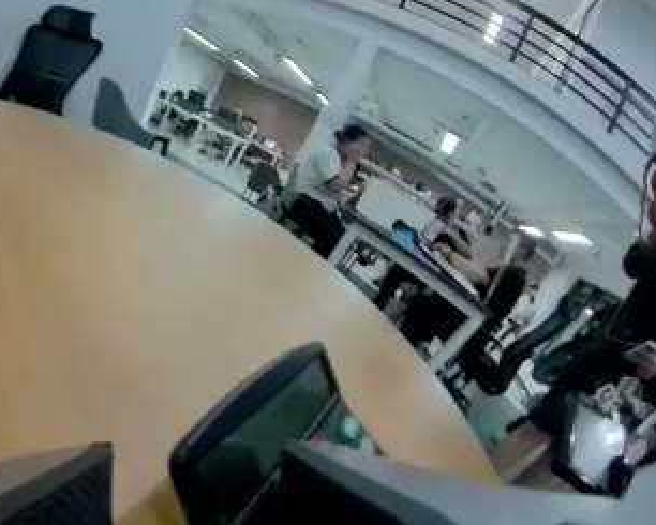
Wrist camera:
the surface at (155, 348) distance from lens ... 0.151 meters.
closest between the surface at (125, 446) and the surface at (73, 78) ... The surface at (125, 446).
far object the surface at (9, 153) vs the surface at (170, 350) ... The surface at (9, 153).
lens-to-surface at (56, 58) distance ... 1.158 meters.
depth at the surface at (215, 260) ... 0.295 meters.
